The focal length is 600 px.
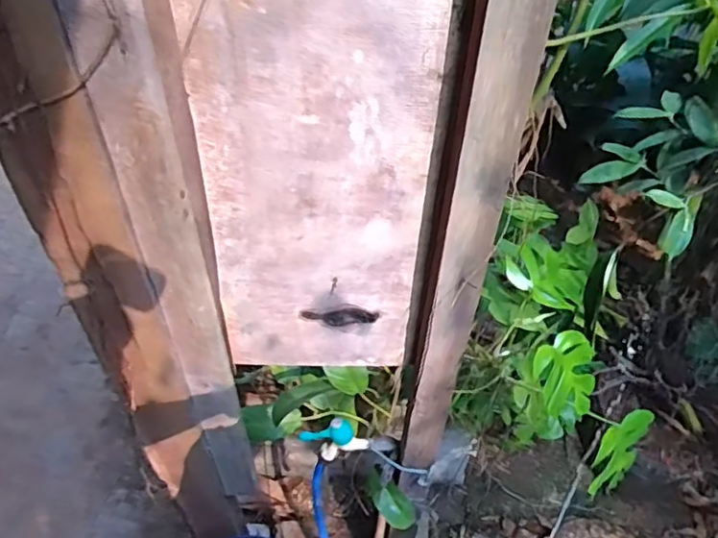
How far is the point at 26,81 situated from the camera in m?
0.500

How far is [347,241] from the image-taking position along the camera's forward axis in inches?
28.06

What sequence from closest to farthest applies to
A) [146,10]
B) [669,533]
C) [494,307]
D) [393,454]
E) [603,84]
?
[146,10] → [494,307] → [393,454] → [669,533] → [603,84]

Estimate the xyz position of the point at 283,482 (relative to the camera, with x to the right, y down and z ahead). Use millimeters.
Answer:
(-188, 532, 1499)

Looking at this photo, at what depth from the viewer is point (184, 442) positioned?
3.053 ft

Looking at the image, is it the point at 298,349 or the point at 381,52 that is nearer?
the point at 381,52

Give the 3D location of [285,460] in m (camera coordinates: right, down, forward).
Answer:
(-0.178, 0.464, 1.457)

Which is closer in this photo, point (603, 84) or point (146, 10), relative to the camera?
point (146, 10)

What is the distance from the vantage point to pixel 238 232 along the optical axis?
0.698 meters

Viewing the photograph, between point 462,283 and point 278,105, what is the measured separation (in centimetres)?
29.1

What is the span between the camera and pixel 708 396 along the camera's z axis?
1.427 m

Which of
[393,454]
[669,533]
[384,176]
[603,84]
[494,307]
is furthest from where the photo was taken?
[603,84]

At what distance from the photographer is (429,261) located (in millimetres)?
744

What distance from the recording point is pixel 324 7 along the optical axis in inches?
20.38

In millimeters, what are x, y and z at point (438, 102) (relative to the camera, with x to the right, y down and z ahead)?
(77, -162, 587)

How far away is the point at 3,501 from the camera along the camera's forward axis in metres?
1.397

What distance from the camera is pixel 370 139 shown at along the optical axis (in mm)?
613

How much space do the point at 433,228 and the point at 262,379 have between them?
47.4 cm

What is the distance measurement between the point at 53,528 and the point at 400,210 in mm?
1258

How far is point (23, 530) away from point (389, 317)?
1.161 meters

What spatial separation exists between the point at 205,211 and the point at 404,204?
222mm

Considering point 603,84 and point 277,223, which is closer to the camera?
point 277,223

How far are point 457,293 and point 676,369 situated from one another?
3.281 ft
